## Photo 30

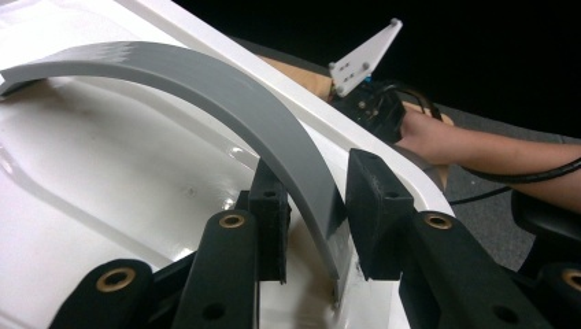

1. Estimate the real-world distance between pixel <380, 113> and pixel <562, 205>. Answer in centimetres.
26.7 centimeters
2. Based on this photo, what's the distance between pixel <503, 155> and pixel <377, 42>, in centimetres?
20.3 centimeters
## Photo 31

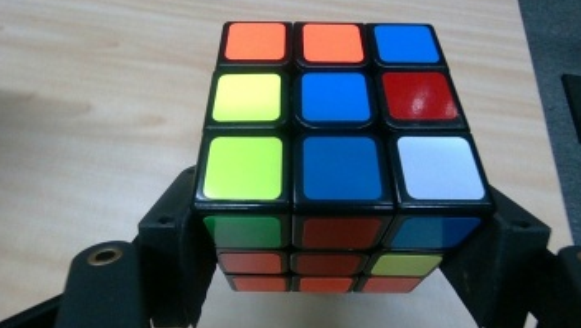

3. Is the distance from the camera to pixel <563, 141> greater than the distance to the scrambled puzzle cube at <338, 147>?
yep
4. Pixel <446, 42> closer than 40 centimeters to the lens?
yep
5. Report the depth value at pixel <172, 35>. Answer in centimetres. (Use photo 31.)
27.1 centimeters
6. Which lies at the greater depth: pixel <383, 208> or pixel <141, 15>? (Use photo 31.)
pixel <141, 15>
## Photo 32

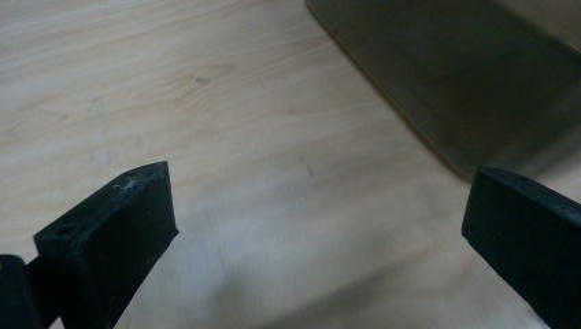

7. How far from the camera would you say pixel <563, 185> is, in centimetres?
13.1 centimeters
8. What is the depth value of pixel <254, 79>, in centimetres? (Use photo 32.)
17.8 centimeters
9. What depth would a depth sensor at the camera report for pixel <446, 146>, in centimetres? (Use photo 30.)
34.8 centimeters
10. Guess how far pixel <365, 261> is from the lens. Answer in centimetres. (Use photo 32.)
11.8 centimeters
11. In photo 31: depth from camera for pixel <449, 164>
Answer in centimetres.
6.8 centimeters
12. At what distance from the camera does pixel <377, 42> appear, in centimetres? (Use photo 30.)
31.0 centimeters
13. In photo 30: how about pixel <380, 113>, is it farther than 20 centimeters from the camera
yep
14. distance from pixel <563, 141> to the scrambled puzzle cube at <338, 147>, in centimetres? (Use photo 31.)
122.1 centimeters
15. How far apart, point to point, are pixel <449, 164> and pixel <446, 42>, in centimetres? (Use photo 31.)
23.1 centimeters
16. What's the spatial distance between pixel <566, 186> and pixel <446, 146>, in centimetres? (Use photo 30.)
15.2 centimeters
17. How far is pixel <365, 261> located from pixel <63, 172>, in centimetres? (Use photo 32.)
15.2 centimeters
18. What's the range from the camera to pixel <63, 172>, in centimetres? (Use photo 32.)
14.9 centimeters
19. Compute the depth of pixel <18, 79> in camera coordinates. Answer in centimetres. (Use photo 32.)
18.8 centimeters
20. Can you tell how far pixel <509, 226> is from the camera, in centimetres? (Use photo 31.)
6.5 centimeters
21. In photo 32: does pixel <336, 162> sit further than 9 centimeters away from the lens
yep
